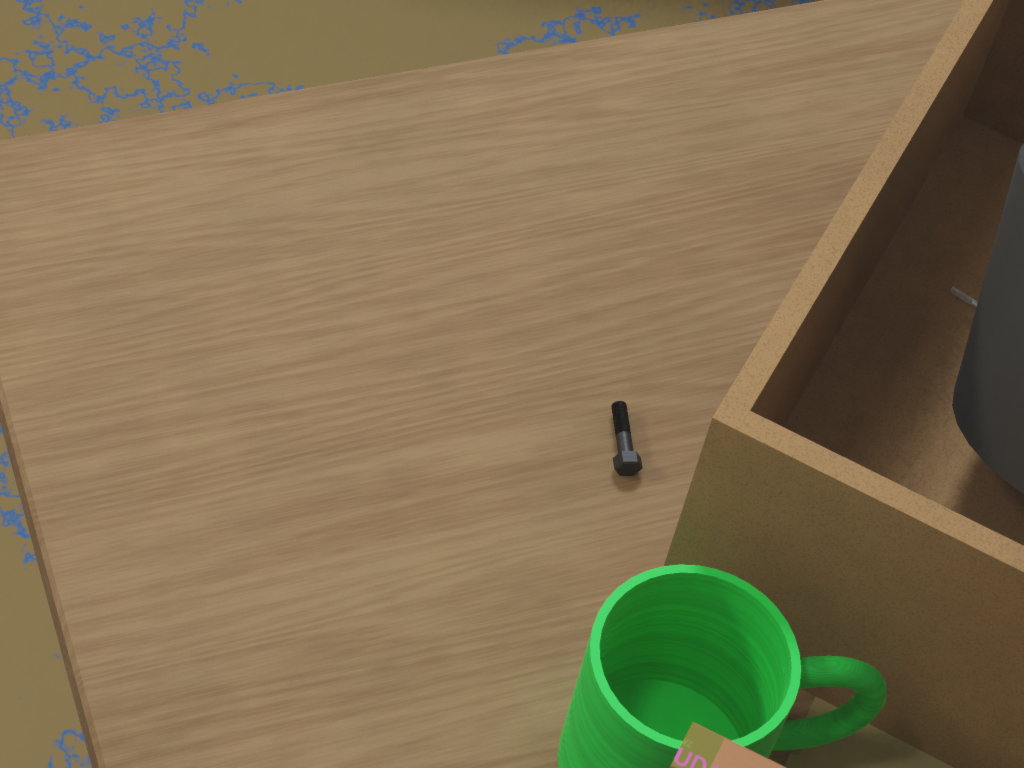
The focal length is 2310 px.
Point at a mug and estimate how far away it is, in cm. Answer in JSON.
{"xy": [701, 674], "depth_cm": 79.4}
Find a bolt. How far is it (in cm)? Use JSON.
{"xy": [626, 453], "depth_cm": 85.4}
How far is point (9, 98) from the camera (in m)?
2.12
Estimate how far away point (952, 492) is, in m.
0.87
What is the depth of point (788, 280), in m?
0.93
